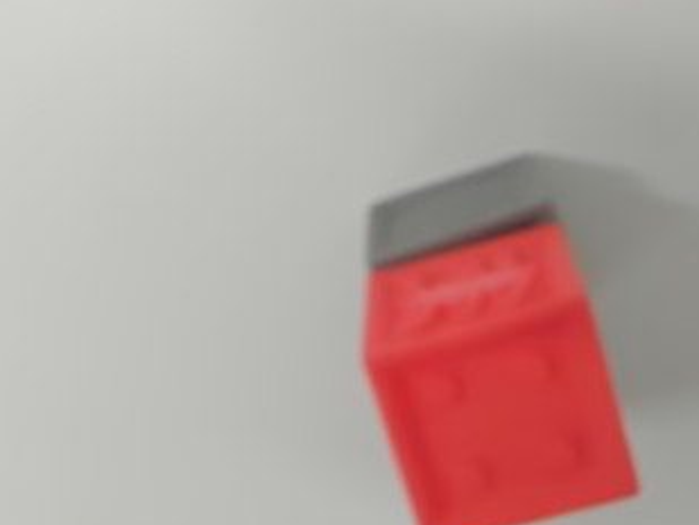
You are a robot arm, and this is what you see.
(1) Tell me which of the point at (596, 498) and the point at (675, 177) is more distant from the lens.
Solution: point at (675, 177)
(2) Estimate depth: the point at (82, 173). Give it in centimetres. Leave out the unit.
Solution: 36.1
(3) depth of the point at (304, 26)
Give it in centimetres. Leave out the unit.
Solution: 34.5
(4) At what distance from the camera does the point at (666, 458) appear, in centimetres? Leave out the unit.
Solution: 38.6
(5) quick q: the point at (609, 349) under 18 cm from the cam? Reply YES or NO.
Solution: NO
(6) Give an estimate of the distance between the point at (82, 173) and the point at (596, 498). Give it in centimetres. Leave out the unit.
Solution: 18.7
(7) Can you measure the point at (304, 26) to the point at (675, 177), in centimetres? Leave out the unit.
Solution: 12.5
